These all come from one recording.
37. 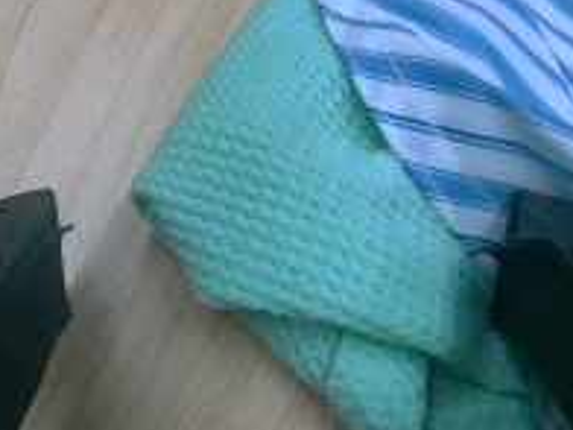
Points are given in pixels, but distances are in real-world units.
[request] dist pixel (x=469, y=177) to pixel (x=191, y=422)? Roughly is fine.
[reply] approximately 6 cm
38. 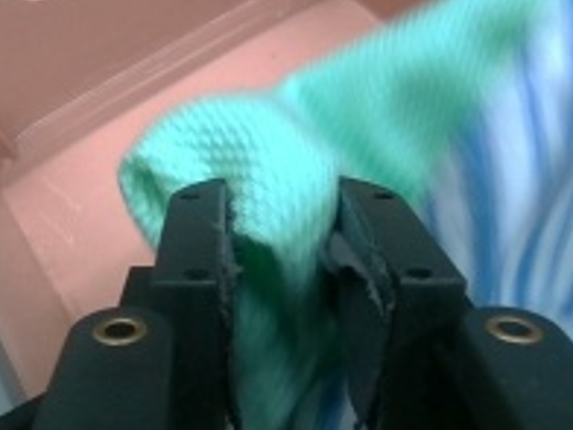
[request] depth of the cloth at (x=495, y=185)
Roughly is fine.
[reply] approximately 11 cm
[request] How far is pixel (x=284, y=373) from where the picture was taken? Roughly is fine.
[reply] approximately 10 cm
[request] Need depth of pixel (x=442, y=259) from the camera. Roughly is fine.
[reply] approximately 9 cm
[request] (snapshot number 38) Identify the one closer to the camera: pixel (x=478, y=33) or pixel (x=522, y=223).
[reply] pixel (x=522, y=223)
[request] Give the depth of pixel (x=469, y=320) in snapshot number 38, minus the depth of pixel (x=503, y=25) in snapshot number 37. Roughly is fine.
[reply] -3 cm
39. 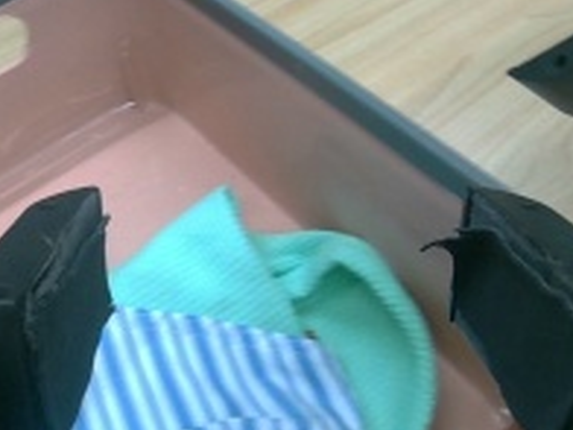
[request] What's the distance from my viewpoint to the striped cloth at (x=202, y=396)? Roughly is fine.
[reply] approximately 20 cm
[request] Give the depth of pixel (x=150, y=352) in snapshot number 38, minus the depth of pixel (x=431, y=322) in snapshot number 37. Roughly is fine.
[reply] -2 cm
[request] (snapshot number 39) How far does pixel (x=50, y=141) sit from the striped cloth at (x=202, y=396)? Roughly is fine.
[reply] approximately 17 cm
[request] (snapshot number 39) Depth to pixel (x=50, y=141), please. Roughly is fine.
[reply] approximately 31 cm
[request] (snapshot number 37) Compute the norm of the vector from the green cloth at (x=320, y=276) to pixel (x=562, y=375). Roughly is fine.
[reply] approximately 3 cm
